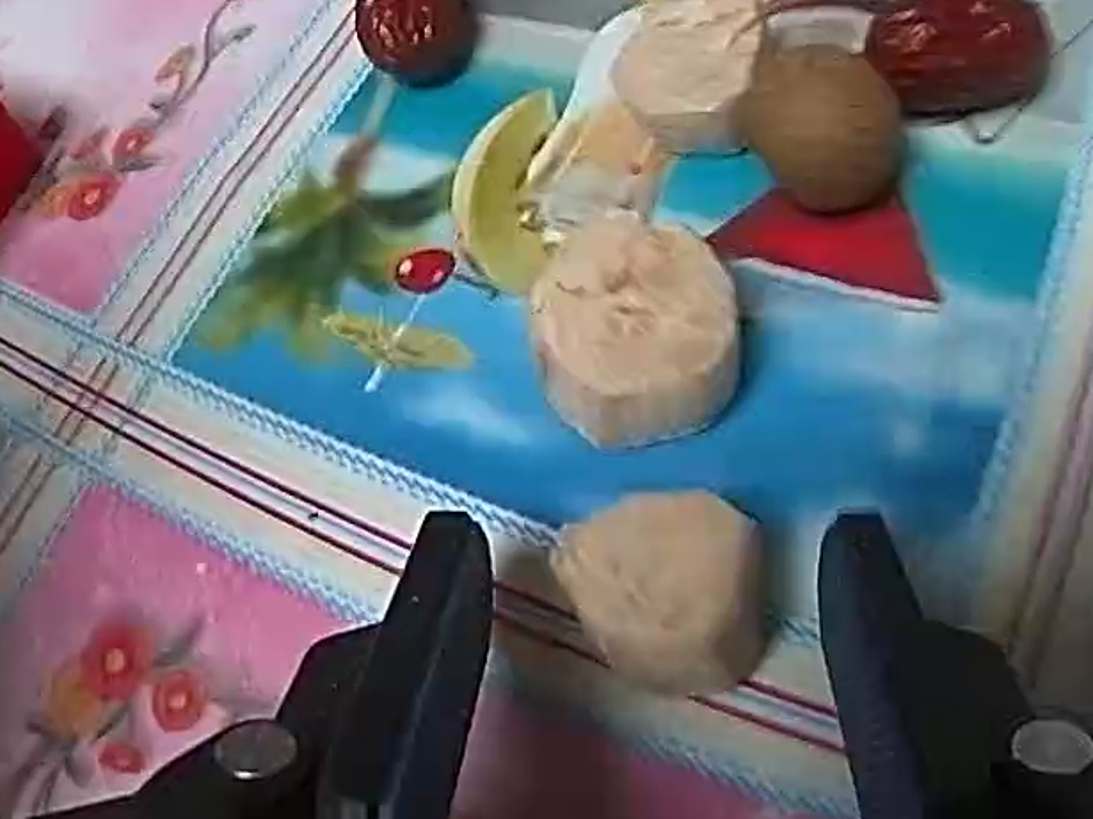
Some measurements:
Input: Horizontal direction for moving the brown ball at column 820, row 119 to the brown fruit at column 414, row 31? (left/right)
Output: left
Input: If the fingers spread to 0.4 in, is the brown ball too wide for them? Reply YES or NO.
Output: YES
